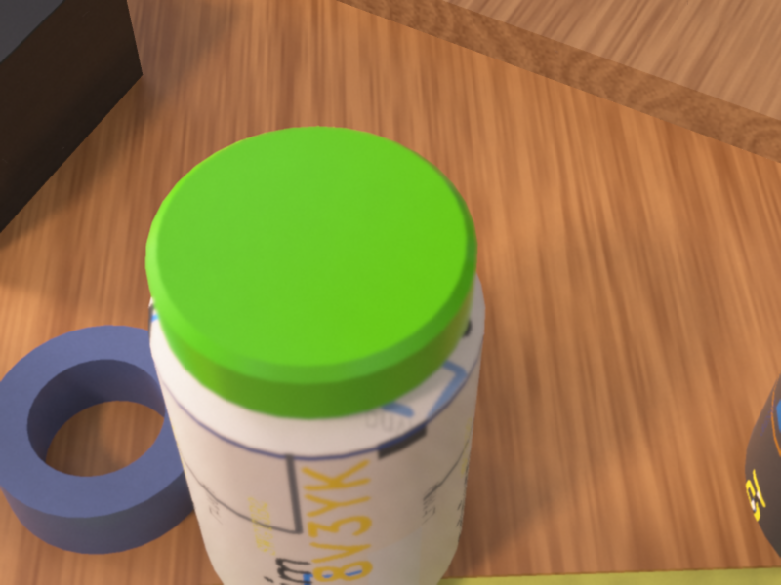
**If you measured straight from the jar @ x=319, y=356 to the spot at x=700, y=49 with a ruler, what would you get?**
0.221 m

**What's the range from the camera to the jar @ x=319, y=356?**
0.187 m

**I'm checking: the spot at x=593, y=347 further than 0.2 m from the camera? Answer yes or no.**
Yes

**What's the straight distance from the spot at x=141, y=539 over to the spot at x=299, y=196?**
0.112 m

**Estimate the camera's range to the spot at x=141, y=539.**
0.279 m

